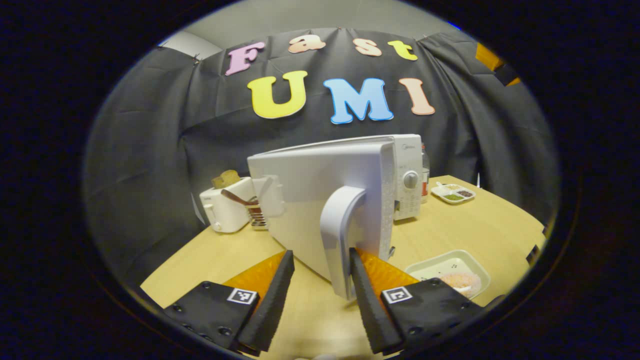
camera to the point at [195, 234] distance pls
66.7 cm.
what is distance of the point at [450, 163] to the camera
Maybe 75.9 cm.
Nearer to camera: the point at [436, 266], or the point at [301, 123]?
Looks like the point at [436, 266].
